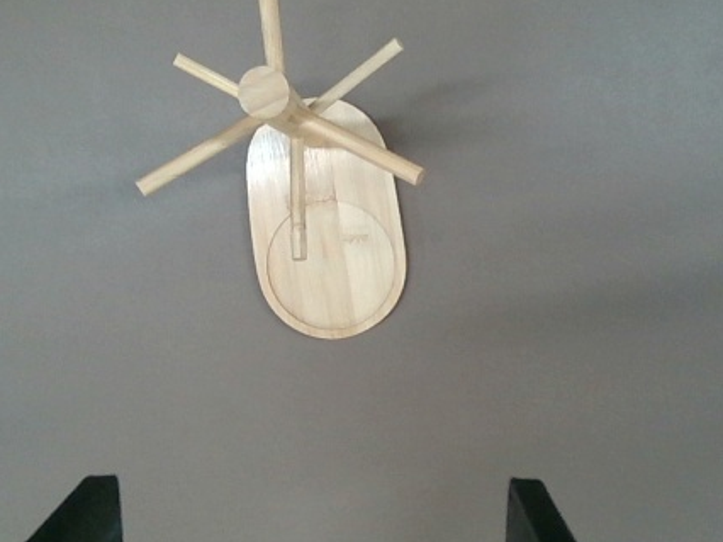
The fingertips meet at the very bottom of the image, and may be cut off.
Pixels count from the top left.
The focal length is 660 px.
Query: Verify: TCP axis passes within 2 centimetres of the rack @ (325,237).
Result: No
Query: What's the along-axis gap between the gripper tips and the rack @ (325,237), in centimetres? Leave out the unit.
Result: 44.5
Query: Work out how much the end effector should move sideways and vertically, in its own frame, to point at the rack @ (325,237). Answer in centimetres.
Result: left 1.8; up 5.3
